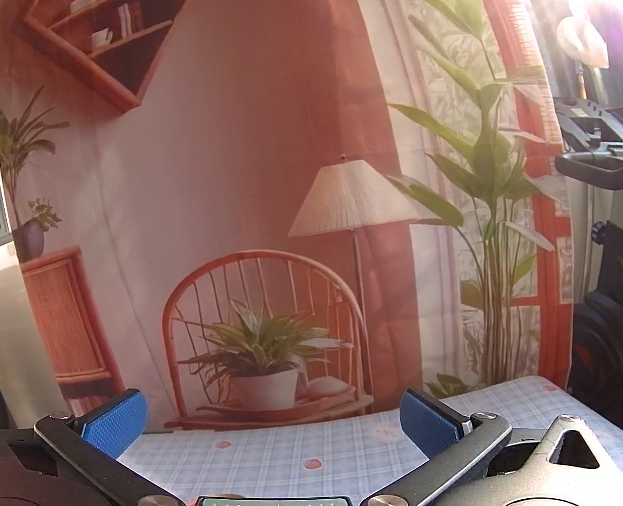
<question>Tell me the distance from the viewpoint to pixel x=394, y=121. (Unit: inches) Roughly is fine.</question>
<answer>roughly 27 in</answer>
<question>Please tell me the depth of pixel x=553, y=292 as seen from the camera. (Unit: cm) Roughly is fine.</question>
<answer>roughly 75 cm</answer>
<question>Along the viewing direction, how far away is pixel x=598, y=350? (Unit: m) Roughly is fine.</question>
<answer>roughly 0.76 m</answer>
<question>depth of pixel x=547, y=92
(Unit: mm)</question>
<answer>roughly 683 mm</answer>
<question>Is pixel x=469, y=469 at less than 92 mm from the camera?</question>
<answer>yes</answer>
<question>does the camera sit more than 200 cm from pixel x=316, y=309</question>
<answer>no</answer>
